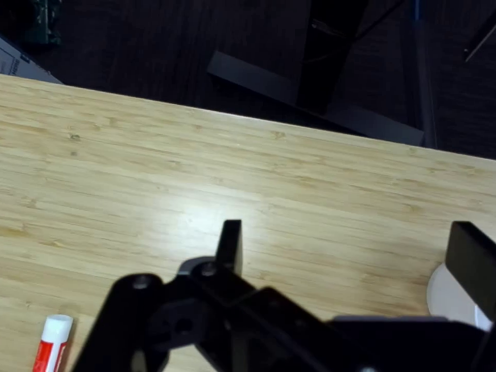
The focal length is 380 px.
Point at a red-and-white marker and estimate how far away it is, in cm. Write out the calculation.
Position in the image: (52, 341)
Endpoints: (40, 340), (65, 347)
Apparent size = √((65 − 40)² + (347 − 340)²) = 26 px
Physical size ≈ 1.9 cm
Depth = focal length × physical size ÷ apparent size = 380 × 1.9 ÷ 26 = 27.8 cm
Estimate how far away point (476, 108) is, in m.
1.09
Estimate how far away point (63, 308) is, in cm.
30.7
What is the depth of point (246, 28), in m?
1.16
